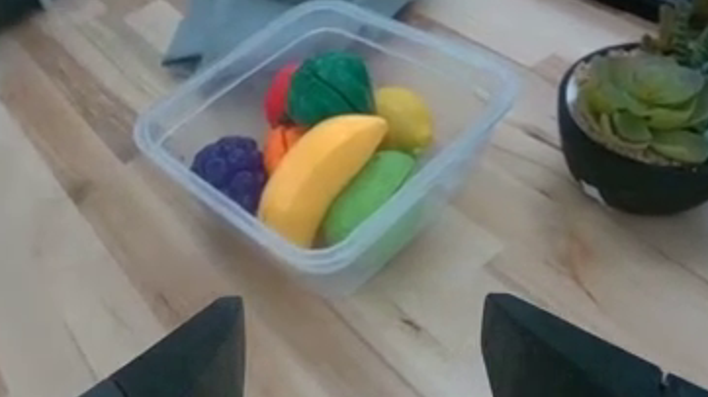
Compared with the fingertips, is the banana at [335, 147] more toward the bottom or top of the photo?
The banana at [335, 147] is nearer the top of the photo than the fingertips.
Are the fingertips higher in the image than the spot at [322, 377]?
Yes.
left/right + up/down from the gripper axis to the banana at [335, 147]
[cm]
It's 0.4 cm to the right and 3.0 cm down in the gripper's frame.
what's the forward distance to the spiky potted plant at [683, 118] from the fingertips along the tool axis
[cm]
Looks like 20.2 cm.
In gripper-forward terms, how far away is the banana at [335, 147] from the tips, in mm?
That'd be 223 mm.
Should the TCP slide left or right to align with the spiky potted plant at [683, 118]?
The spiky potted plant at [683, 118]? right.
